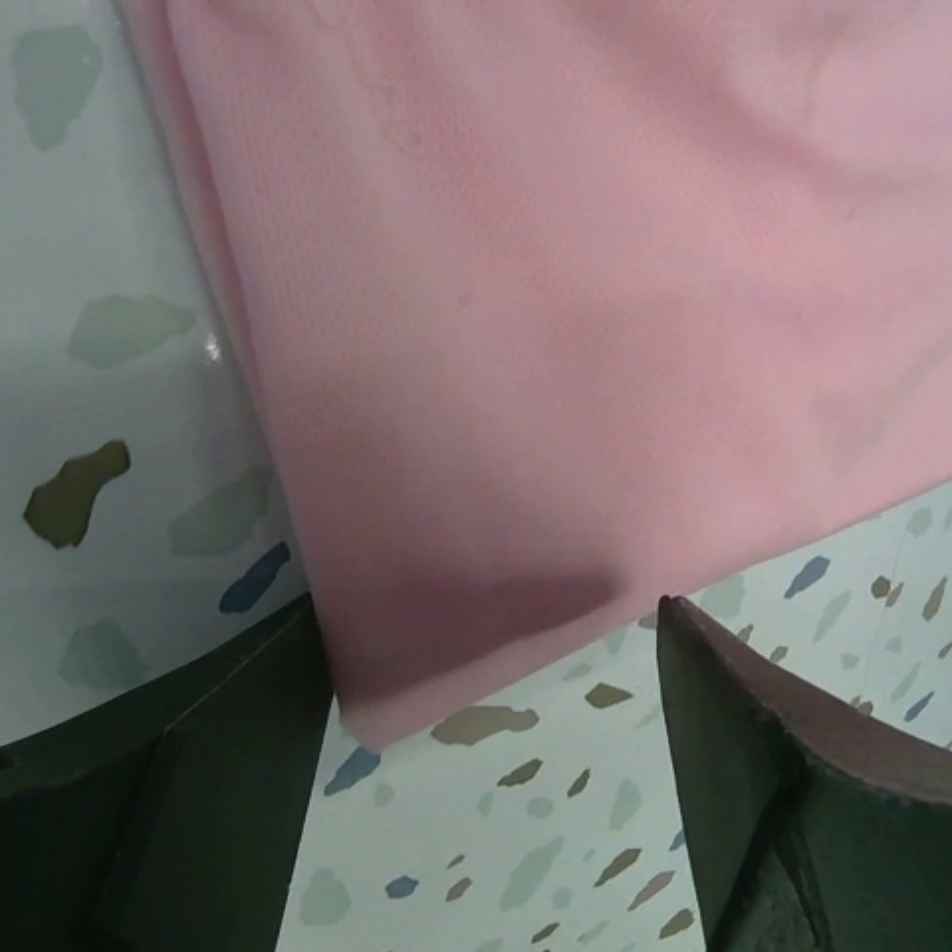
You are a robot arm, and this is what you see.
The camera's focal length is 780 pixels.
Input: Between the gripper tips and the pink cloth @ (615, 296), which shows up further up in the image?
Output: the pink cloth @ (615, 296)
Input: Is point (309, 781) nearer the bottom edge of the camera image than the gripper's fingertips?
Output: yes
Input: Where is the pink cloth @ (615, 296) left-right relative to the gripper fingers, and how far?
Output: 2.2 centimetres to the right
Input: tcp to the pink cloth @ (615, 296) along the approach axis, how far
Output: 3.6 centimetres
